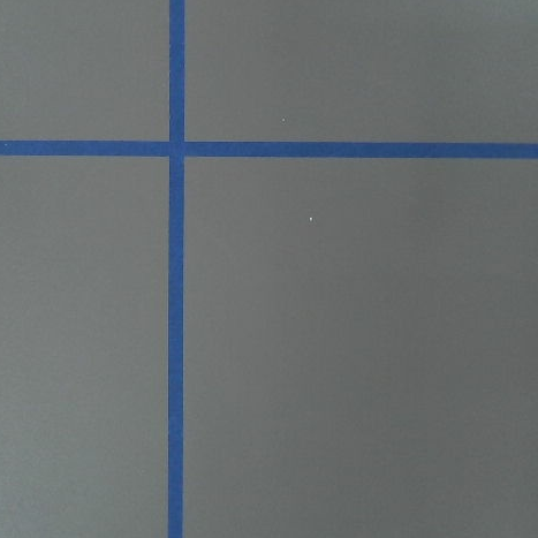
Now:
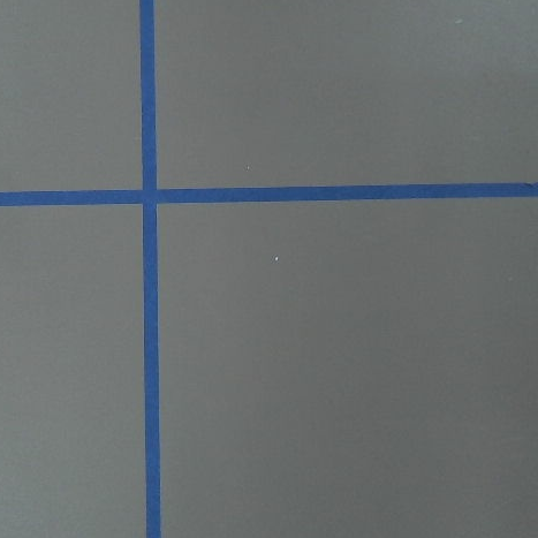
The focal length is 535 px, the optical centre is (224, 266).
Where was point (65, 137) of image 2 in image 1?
[87, 82]
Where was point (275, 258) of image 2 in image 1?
[310, 218]
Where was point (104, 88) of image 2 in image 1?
[130, 28]
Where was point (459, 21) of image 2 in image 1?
out of view
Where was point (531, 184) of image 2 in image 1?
out of view
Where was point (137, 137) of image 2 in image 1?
[165, 84]
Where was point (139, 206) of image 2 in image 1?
[166, 159]
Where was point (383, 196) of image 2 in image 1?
[427, 154]
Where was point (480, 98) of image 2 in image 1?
[537, 50]
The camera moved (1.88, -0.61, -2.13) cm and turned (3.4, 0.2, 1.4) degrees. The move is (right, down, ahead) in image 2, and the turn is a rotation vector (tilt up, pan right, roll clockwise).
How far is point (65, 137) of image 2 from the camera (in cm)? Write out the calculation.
In image 1: (87, 82)
Lens distortion: small
Without the rotation = (87, 82) rotated by (-3.4, -0.2, -1.4) degrees = (84, 120)
Parallax in x = 84 - 65 = 19 px
Pixels from centre = 84 - 224 = -140 px
Depth = (focal length · move right - pixels from centre · move ahead) / parallax = (535 · 1.88 - (-140) · (-2.13)) / 19 = (1005.8 - 298.2) / 19 = 707.6 / 19 = 37.2 cm
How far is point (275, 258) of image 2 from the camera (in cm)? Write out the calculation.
In image 1: (310, 218)
Lens distortion: small
Without the rotation = (310, 218) rotated by (-3.4, -0.2, -1.4) degrees = (307, 248)
Parallax in x = 307 - 275 = 32 px
Pixels from centre = 307 - 224 = 83 px
Depth = (focal length · move right - pixels from centre · move ahead) / parallax = (535 · 1.88 - 83 · (-2.13)) / 32 = (1005.8 - (-176.79)) / 32 = 1182.59 / 32 = 37.0 cm
